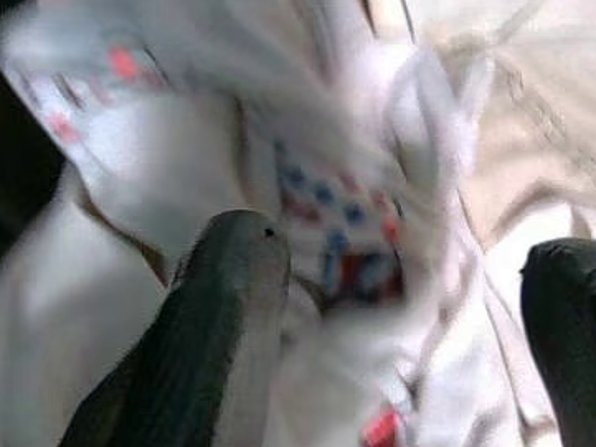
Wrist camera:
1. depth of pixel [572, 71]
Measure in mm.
about 216 millimeters
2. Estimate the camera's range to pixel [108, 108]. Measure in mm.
about 165 millimeters
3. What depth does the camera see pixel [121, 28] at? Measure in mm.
about 172 millimeters
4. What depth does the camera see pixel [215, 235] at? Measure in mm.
about 94 millimeters
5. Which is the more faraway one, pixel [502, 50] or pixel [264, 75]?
pixel [502, 50]
